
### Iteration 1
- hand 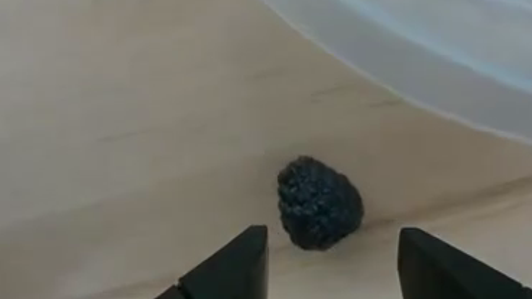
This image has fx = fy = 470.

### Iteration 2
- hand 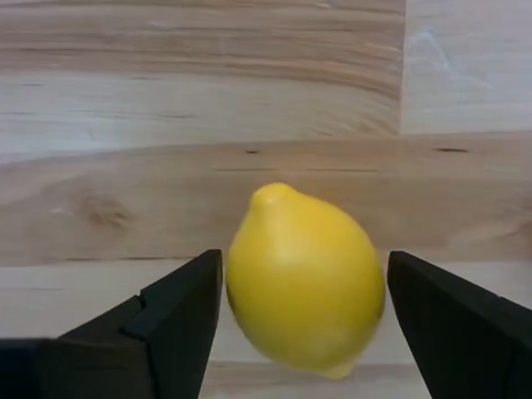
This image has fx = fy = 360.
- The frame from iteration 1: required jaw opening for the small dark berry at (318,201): 2.5 cm.
